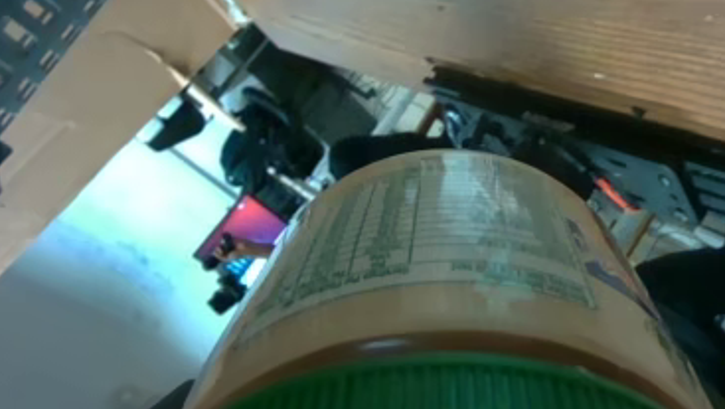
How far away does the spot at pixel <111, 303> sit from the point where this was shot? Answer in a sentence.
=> The spot at pixel <111, 303> lies at roughly 494.7 centimetres from the camera.
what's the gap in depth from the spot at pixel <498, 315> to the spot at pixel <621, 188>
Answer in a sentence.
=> The difference in camera distance, the spot at pixel <621, 188> minus the spot at pixel <498, 315>, is 34.9 centimetres.
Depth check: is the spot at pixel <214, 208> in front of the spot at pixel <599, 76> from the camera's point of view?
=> No.
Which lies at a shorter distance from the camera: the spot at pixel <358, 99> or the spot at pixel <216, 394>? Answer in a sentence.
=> In the depth comparison of the spot at pixel <358, 99> and the spot at pixel <216, 394>, the closer one is the spot at pixel <216, 394>.
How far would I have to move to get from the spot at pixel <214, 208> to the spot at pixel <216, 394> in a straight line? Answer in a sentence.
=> The distance separating the spot at pixel <214, 208> and the spot at pixel <216, 394> is roughly 513.1 centimetres.
